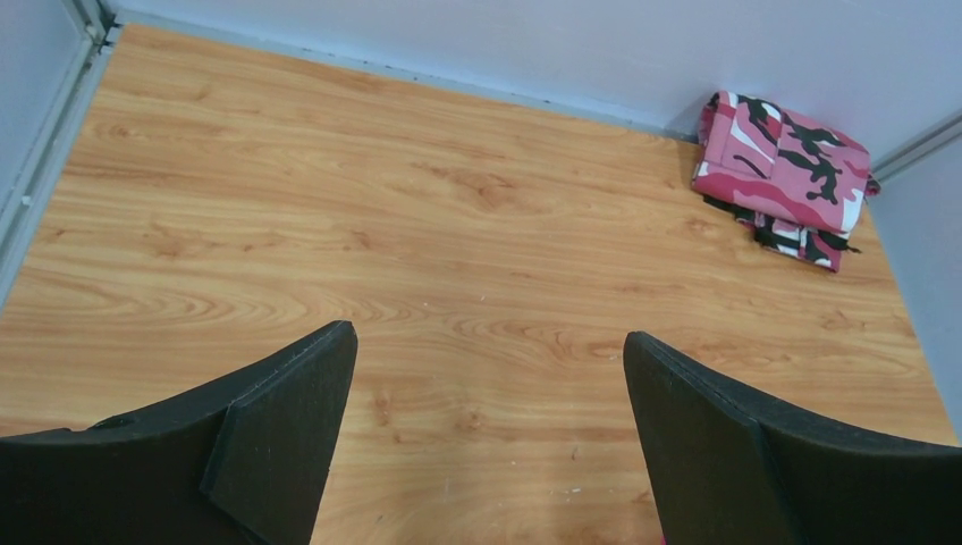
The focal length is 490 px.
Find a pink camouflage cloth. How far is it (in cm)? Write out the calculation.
Pixel: (783, 173)
Edges: (703, 149), (860, 210)
Apparent span = √((860 - 703)² + (210 - 149)²) = 168 px
Real span ≈ 23.3 cm
Distance from the camera = focal length · real span / apparent span = 490 · 23.3 / 168 = 68.0 cm
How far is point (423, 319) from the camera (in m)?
0.512
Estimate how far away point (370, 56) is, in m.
0.640
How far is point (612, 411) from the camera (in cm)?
53.1
